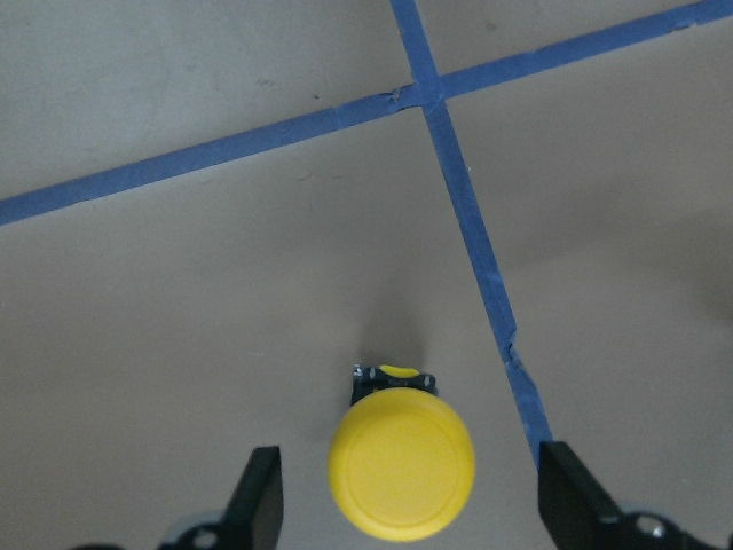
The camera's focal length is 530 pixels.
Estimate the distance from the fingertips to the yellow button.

3 mm

